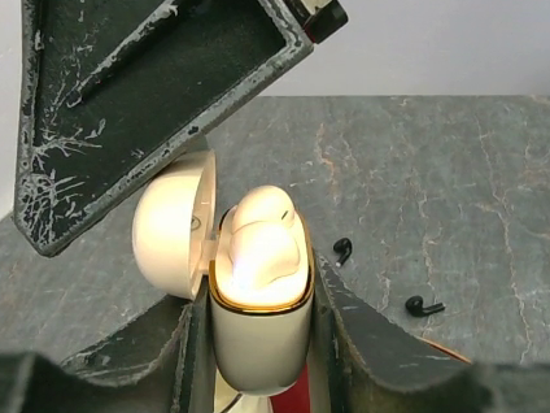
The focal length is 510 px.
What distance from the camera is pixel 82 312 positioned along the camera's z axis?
501mm

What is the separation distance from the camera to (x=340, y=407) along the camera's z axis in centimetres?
7.3

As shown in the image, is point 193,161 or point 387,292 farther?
point 387,292

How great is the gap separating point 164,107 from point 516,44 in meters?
0.69

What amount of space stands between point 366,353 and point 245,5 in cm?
7.0

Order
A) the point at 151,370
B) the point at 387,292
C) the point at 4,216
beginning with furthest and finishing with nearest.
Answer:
the point at 4,216 > the point at 387,292 > the point at 151,370

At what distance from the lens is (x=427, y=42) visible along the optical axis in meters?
0.71

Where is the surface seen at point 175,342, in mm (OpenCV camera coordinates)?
(-17, 23, 85)

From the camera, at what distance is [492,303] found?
0.41 metres

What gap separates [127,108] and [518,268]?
0.41 metres

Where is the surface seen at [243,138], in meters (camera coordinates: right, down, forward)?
(-0.046, -0.097, 0.723)

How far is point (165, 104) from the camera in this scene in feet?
0.35

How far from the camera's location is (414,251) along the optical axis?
0.48 meters

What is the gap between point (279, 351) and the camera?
104 millimetres

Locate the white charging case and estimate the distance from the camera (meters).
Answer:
(261,342), 0.101 meters

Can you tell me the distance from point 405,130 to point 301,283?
58.3cm

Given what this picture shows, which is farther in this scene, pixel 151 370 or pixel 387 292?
pixel 387 292

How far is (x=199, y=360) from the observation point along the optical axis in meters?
0.09
